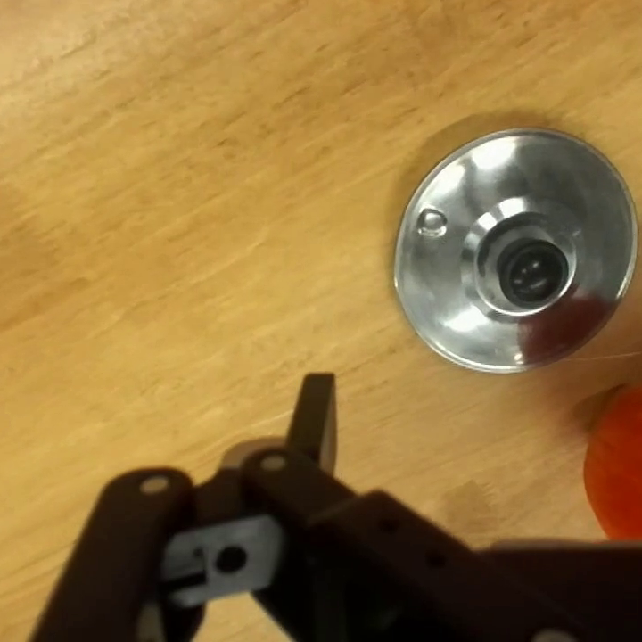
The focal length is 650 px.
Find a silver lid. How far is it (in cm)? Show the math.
Position in the image: (516, 246)
Endpoints: (515, 129), (515, 371)
Size in pixels = 371 − 129 = 242 px
Real size ≈ 9.1 cm
Distance = focal length × real size ÷ size in pixels = 650 × 9.1 ÷ 242 = 24.4 cm
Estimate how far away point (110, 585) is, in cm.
8.4
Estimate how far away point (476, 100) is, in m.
0.23
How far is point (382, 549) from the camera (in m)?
0.09
